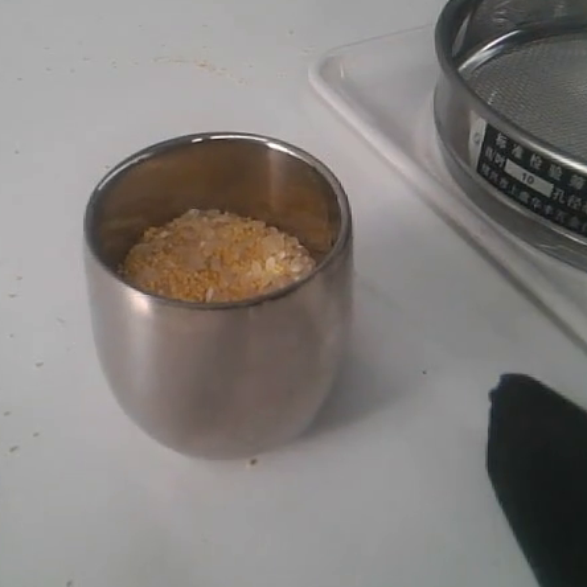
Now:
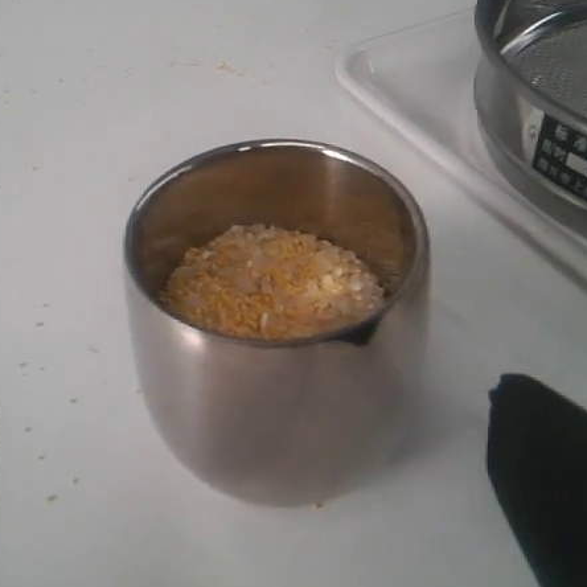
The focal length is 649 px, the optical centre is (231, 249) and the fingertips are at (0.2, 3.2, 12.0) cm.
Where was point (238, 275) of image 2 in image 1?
[190, 253]
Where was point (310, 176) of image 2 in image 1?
[256, 167]
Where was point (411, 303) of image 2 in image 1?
[333, 276]
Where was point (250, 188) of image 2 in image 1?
[204, 176]
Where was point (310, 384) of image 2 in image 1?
[241, 344]
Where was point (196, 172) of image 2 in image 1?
[154, 159]
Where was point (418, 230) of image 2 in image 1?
[344, 215]
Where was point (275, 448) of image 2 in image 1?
[214, 404]
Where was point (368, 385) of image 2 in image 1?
[294, 347]
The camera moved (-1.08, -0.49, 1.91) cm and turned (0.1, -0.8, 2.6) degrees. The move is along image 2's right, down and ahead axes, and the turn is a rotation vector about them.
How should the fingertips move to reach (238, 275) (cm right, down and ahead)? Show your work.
Match in image 1: (190, 253)
Lens distortion: small
Corrected for the turn = (190, 253) rotated by (-0.1, 0.8, -2.6) degrees = (199, 256)
Disparity in x = 199 - 238 = -39 px
Pixels from centre = 199 - 231 = -32 px
Depth = (focal length * move right - pixels from centre * move ahead) / disparity = (649 * (-1.08) - (-32) * 1.91) / (-39) = (-700.92 - (-61.12)) / (-39) = -639.8 / (-39) = 16.4 cm
Right of the camera = (x - centre x) * depth / focal length = (238 - 231) * 16.4 / 649 = 0.2 cm
Down from the camera = (y - centre y) * depth / focal length = (275 - 249) * 16.4 / 649 = 0.7 cm
Offset = (right, down, depth) - fingertips = (0.2, 0.7, 16.4) - (0.2, 3.2, 12.0) = (0.0, -2.5, 4.4) cm
Would closing now pinch that exact spot? no
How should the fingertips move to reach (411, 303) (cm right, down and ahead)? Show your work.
Match in image 1: (333, 276)
Lens distortion: small
Corrected for the turn = (333, 276) rotated by (-0.1, 0.8, -2.6) degrees = (343, 272)
Disparity in x = 343 - 411 = -68 px
Pixels from centre = 343 - 231 = 112 px
Depth = (focal length * move right - pixels from centre * move ahead) / disparity = (649 * (-1.08) - 112 * 1.91) / (-68) = (-700.92 - 213.92) / (-68) = -914.84 / (-68) = 13.5 cm
Right of the camera = (x - centre x) * depth / focal length = (411 - 231) * 13.5 / 649 = 3.7 cm
Down from the camera = (y - centre y) * depth / focal length = (303 - 249) * 13.5 / 649 = 1.1 cm
Offset = (right, down, depth) - fingertips = (3.7, 1.1, 13.5) - (0.2, 3.2, 12.0) = (3.5, -2.1, 1.5) cm
Would closing now pinch that exact spot? no
